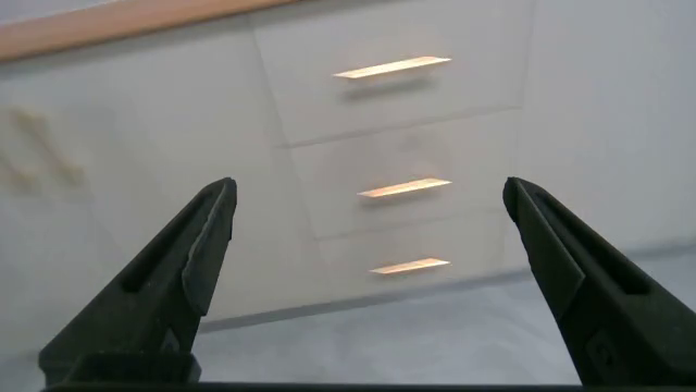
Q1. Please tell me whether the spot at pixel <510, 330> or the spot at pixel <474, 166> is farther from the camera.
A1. spot at pixel <510, 330>

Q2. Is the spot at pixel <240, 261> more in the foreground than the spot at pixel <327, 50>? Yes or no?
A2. no

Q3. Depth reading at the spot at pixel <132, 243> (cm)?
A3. 70.2

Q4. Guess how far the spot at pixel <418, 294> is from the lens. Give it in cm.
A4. 92.0

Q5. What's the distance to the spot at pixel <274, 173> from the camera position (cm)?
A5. 62.0

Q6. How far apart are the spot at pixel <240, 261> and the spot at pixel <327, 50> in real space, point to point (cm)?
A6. 47.0

